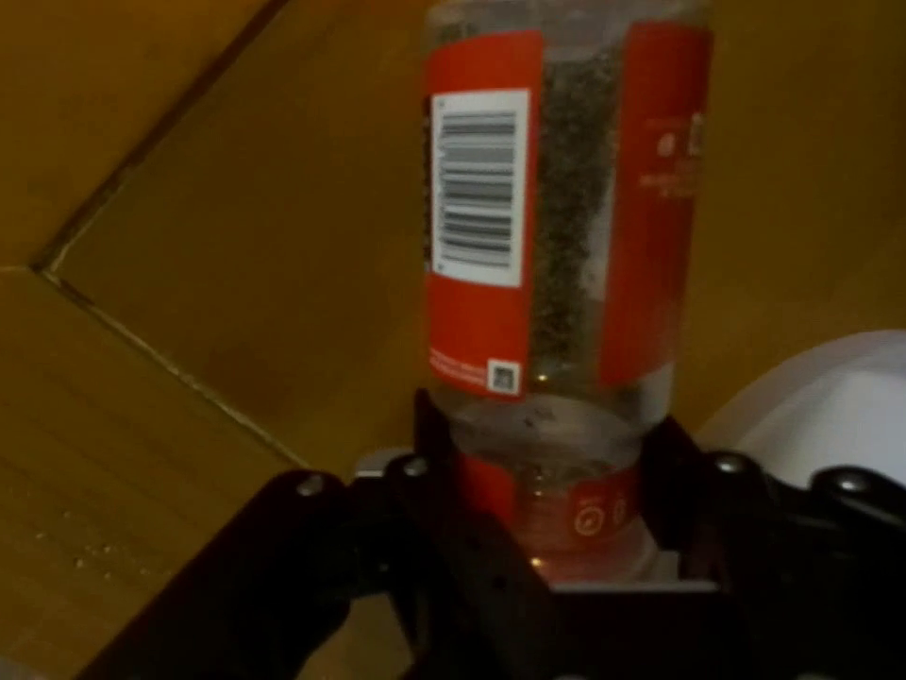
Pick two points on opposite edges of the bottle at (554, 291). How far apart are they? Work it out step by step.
True size ≈ 4.7 cm
Edges: (427, 291), (682, 291)
Size in pixels = 682 - 427 = 255 px
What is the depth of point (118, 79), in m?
0.140
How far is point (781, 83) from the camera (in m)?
0.178
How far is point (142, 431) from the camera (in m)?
0.164
